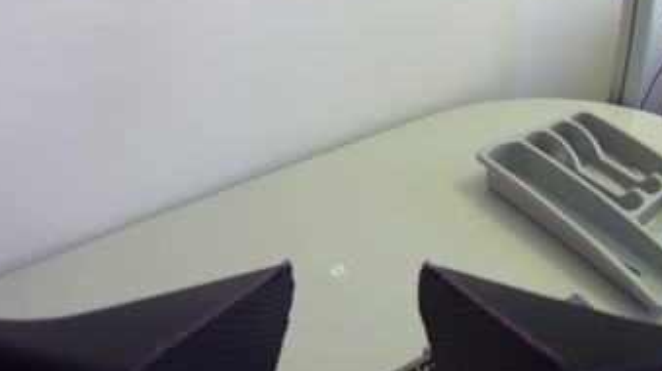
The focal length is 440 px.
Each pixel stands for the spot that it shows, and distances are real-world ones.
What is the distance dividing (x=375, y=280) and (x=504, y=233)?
0.626 ft

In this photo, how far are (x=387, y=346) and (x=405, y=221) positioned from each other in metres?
0.209

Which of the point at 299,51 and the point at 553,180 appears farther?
the point at 299,51

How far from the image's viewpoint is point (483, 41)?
0.874 metres

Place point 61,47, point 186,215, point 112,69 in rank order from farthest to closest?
point 186,215 → point 112,69 → point 61,47

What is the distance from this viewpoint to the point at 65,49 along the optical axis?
519 millimetres

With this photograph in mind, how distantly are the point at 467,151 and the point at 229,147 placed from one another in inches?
16.03

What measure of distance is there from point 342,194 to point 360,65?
0.241m

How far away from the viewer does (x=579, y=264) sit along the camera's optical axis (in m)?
0.499

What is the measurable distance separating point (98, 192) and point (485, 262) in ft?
1.905

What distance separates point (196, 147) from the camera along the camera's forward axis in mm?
688

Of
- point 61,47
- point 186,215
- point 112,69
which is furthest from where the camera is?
point 186,215

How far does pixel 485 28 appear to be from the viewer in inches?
33.70

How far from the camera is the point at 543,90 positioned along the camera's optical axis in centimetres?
104.5

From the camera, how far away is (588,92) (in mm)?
1163

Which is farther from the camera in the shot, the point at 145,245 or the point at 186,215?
the point at 186,215

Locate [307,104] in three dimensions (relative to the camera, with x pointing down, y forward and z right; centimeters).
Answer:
(-13.9, 75.0, -4.1)

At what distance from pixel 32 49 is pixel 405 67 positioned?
64.4 cm

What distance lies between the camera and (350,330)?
0.475 m

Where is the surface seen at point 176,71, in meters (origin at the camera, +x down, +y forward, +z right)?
(-0.168, 0.617, -0.232)

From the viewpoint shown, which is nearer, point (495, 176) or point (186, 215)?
point (495, 176)

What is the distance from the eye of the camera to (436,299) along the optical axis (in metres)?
0.100

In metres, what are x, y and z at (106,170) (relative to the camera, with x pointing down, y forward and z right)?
(-0.020, 0.629, -0.351)
